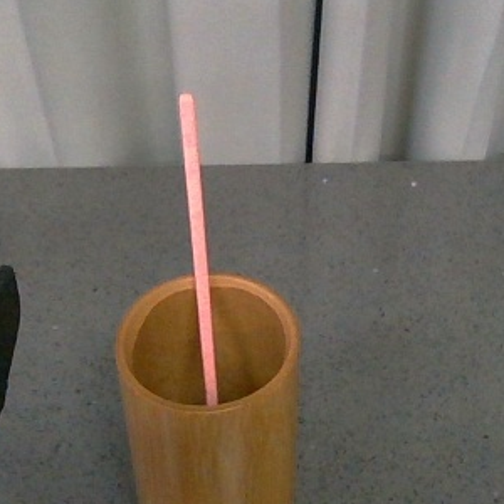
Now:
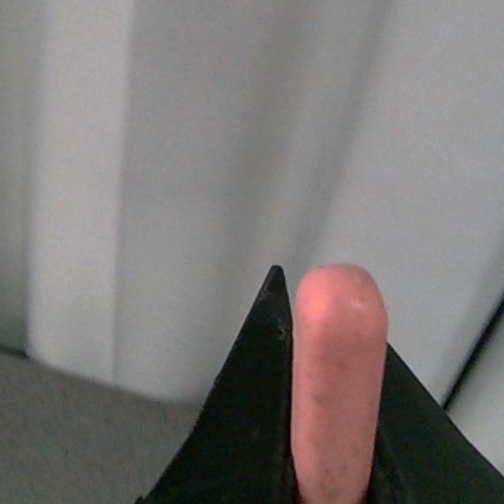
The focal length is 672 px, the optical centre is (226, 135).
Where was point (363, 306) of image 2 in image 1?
moved
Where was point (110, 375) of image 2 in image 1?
[53, 154]
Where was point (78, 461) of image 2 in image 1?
[42, 206]
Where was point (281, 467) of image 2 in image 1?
on the gripper
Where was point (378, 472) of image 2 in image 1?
on the gripper
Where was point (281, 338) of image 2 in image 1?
on the gripper
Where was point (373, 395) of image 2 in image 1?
on the gripper
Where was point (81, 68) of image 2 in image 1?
out of view
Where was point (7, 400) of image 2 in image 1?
out of view
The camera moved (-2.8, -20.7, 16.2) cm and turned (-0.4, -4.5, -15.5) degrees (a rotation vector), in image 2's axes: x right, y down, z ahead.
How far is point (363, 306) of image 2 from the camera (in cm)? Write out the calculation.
In image 1: it moved, so can't triangulate
Estimated depth ≈ 6.5 cm
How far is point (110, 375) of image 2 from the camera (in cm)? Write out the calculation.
In image 1: (53, 154)
Lens distortion: small
Corrected for the turn = (53, 154) rotated by (0.4, 4.5, 15.5) degrees = (109, 110)
Disparity in y = 110 − 375 = -265 px
Pixels from centre = 110 − 135 = -25 px
Depth = (focal length × move down − pixels from centre × move ahead) / disparity = (672 × (-20.7) − (-25) × 16.2) / (-265) = (-13910.4 − (-405)) / (-265) = -13505.4 / (-265) = 51.0 cm
